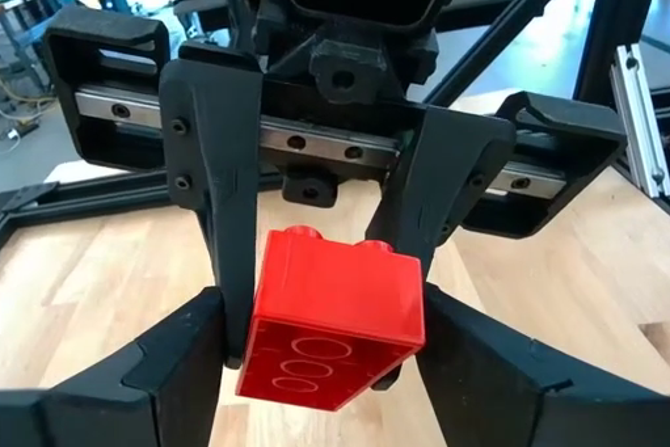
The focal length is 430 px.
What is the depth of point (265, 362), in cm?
10.5
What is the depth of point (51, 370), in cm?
37.1
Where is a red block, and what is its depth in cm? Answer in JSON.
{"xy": [329, 317], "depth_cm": 8.7}
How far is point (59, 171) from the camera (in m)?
0.675
